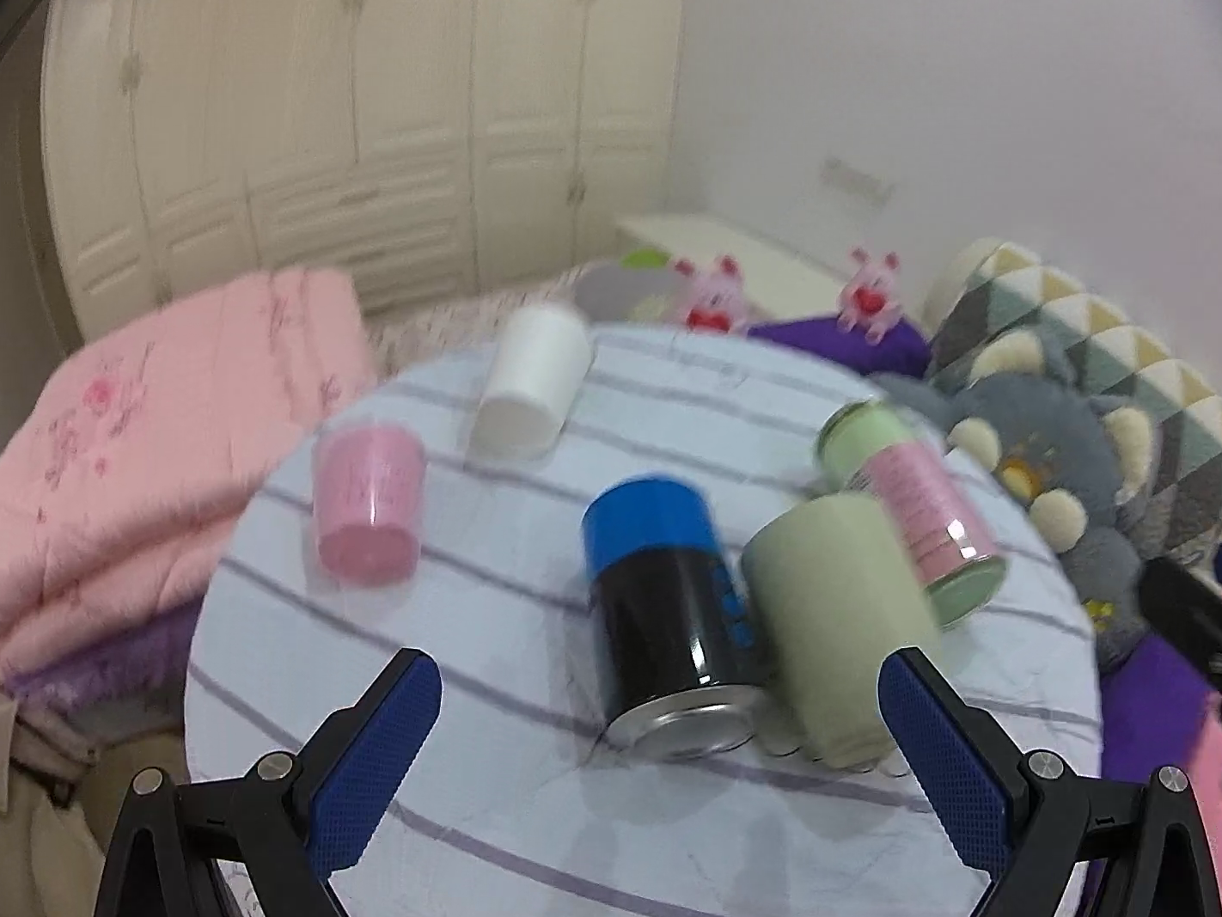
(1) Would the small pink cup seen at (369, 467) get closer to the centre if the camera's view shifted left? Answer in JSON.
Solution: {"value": "yes"}
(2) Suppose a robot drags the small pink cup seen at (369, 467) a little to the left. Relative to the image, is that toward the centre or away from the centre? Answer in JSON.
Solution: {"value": "away from the centre"}
